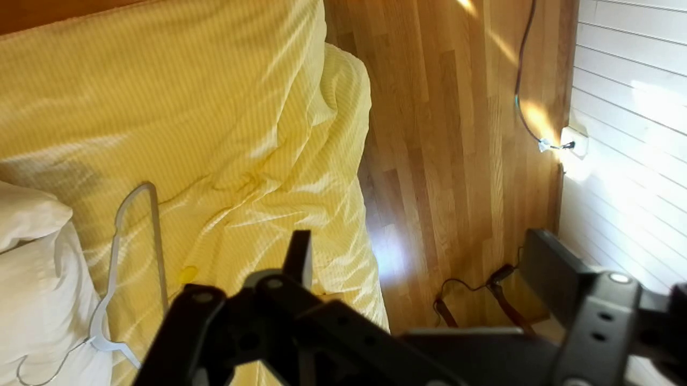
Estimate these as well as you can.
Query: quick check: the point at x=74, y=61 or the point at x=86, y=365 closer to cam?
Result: That's the point at x=74, y=61.
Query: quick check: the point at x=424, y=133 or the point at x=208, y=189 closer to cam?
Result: That's the point at x=208, y=189.
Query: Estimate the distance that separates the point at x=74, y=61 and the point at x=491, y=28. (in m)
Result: About 1.16 meters apart.
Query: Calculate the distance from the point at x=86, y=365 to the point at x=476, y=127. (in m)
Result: Looks like 1.30 meters.
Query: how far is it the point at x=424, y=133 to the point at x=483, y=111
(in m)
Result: Best guess: 0.23 meters.
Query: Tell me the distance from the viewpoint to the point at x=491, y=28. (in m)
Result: Approximately 1.25 meters.
